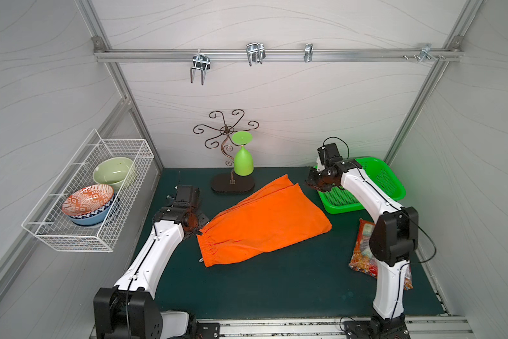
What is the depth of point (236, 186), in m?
1.144
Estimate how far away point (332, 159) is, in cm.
75.6
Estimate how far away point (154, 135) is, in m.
1.102
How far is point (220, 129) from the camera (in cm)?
93.2
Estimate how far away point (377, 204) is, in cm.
57.7
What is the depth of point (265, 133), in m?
1.093
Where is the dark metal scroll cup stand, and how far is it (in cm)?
(232, 182), 115.0 cm
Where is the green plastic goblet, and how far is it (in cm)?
(244, 165), 94.0 cm
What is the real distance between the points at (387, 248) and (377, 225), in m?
0.058
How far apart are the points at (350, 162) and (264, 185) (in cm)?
51.7
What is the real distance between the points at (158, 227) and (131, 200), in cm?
20.9
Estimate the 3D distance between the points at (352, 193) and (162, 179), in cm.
93.5
